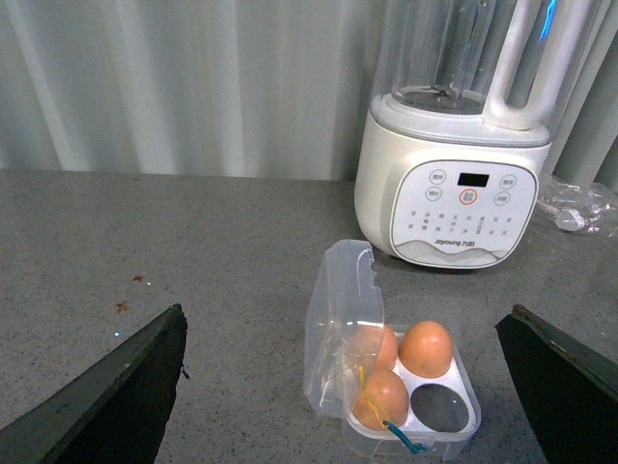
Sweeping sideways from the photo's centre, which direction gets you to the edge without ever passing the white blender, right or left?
Left.
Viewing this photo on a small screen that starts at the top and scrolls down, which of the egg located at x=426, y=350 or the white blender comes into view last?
The egg.
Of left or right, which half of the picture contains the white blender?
Right.
